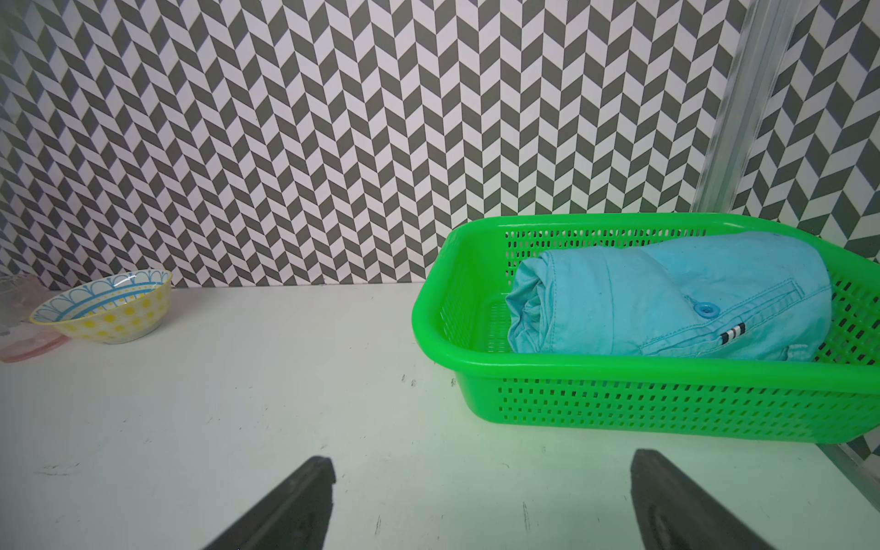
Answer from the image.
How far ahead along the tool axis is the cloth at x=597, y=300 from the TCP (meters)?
0.132 meters
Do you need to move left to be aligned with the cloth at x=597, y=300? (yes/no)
no
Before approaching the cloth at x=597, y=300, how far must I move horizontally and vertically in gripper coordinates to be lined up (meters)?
0.096 meters right; 0.021 meters down
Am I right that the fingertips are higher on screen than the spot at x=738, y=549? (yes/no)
yes
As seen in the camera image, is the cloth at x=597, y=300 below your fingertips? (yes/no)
no
